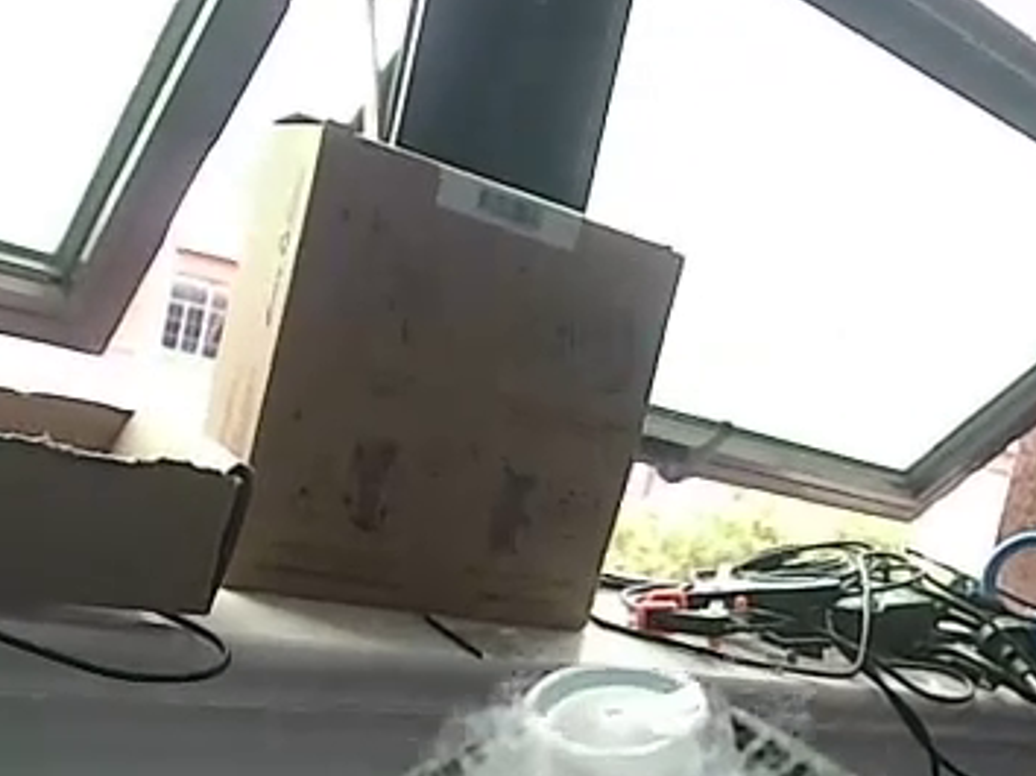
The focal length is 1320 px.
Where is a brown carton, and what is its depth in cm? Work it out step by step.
Position in the image: (449, 382)
Endpoints: (387, 607), (476, 177)
Apparent span = √((476 − 387)² + (607 − 177)²) = 439 px
True span ≈ 19.1 cm
Distance from the camera = focal length × true span ÷ apparent span = 1320 × 19.1 ÷ 439 = 57.4 cm
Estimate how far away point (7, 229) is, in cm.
96.8
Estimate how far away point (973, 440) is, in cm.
160.2
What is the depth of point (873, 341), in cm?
139.2
